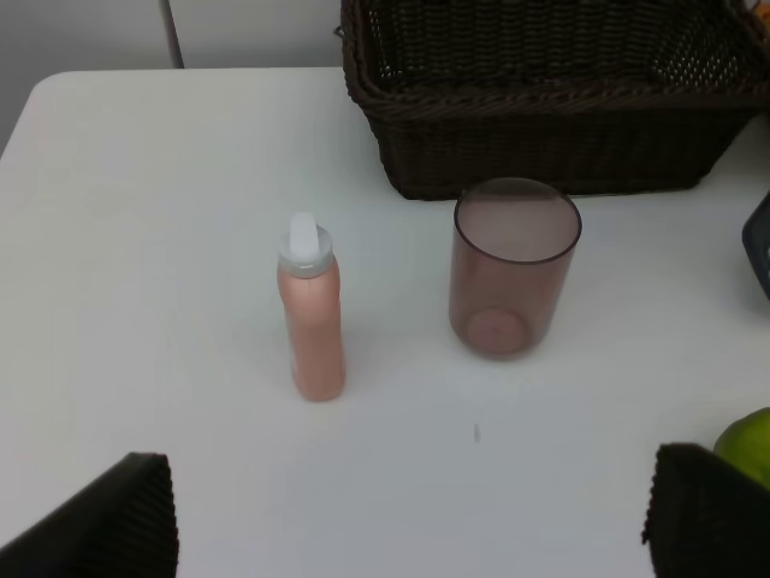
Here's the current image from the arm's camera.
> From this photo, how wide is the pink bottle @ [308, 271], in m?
The pink bottle @ [308, 271] is roughly 0.029 meters across.
